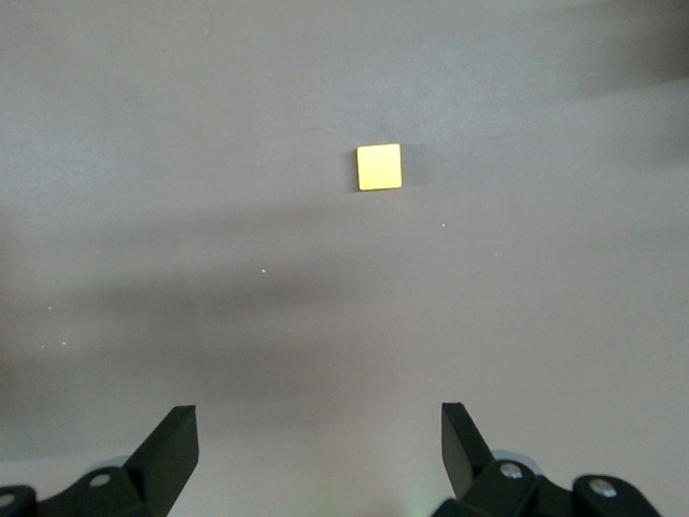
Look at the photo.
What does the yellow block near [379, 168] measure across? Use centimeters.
Approx. 5.0 cm.
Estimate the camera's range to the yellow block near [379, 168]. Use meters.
Approx. 0.483 m.
